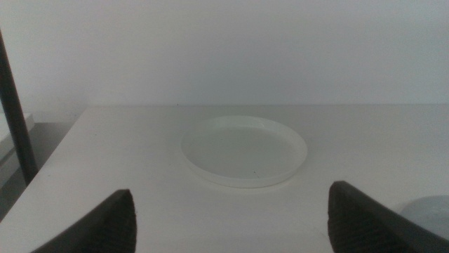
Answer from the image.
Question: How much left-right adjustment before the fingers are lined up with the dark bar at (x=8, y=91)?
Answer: left by 26.0cm

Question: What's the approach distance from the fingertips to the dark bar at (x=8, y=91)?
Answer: 27.2cm

